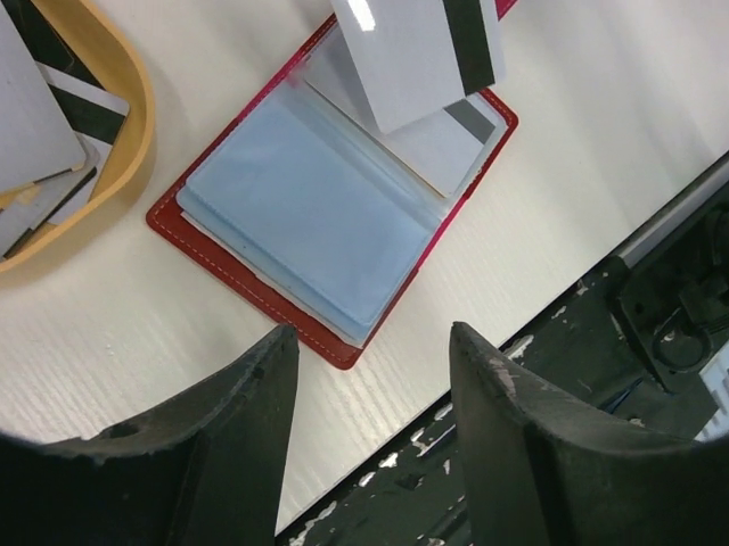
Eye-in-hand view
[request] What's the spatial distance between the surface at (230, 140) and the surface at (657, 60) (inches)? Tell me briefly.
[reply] Around 10.7 inches, point to point.
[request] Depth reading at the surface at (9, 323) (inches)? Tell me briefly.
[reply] It's about 6.9 inches away.
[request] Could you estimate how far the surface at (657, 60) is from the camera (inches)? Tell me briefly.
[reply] Around 11.9 inches.
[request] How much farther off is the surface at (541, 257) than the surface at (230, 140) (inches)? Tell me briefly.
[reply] Looks like 2.2 inches.
